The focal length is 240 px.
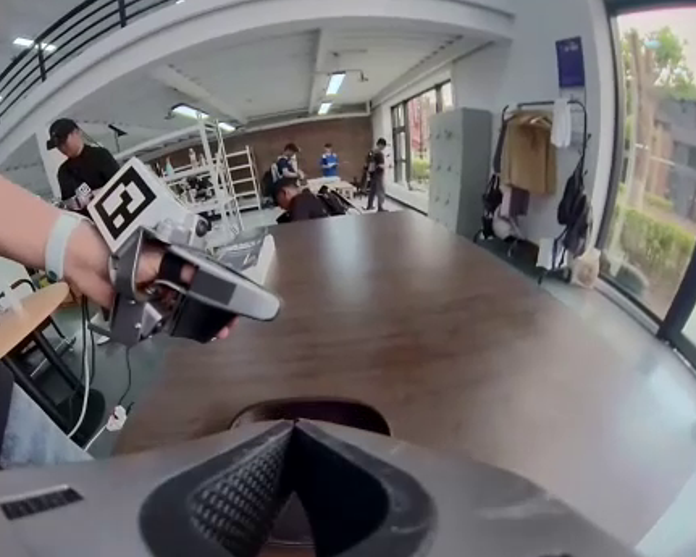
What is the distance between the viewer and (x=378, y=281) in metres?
0.550

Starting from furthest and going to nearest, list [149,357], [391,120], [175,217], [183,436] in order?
[391,120] > [149,357] > [183,436] > [175,217]

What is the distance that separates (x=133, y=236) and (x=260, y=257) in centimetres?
45.9

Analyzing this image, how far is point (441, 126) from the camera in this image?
3.172 meters

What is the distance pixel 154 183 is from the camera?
0.475ft

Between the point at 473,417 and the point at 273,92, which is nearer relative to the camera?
the point at 473,417

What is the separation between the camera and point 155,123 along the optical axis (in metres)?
3.764

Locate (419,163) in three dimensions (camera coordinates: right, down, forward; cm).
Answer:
(160.7, -250.2, 525.4)

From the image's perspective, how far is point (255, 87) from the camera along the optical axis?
12.340 ft

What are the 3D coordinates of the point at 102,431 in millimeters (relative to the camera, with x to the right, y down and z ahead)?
(-1358, 867, 776)

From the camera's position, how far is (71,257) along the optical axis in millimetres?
122

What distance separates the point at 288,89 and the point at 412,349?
5.595 m

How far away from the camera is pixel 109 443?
73.5 centimetres

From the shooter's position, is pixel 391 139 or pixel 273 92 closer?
pixel 273 92

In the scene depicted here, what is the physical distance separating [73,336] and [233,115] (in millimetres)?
5216

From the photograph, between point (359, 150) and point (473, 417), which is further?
point (359, 150)

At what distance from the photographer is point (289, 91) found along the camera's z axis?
4.307 metres

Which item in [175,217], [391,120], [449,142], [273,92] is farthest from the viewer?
[391,120]

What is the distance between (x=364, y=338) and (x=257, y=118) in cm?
648.5

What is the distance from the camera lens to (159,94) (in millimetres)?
2718

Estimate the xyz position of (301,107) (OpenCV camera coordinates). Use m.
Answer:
(-0.929, -4.072, 5.163)

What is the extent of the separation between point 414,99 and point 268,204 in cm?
398.3

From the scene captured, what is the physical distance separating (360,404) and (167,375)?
1.005 ft
